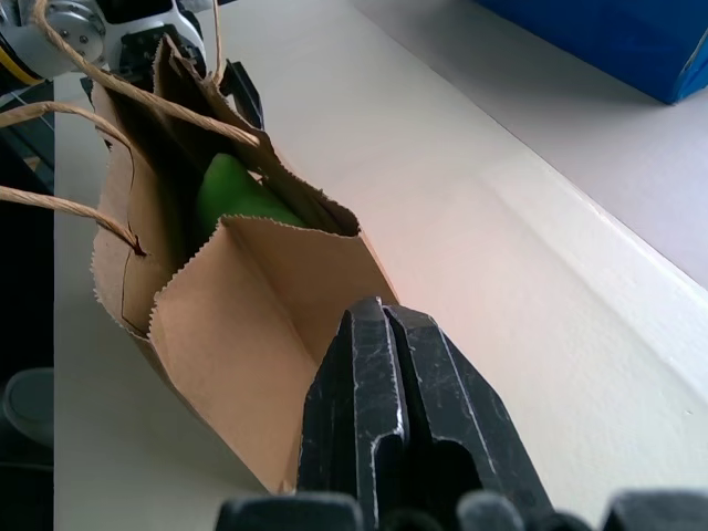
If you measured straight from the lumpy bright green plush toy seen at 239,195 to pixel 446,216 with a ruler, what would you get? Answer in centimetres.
~15.4cm
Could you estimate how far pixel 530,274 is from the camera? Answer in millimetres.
~260mm
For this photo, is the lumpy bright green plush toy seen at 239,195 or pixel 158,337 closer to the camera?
Pixel 158,337
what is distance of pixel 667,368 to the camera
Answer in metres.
~0.214m
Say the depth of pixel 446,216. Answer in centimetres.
~29.8cm
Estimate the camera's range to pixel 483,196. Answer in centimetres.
~30.9cm
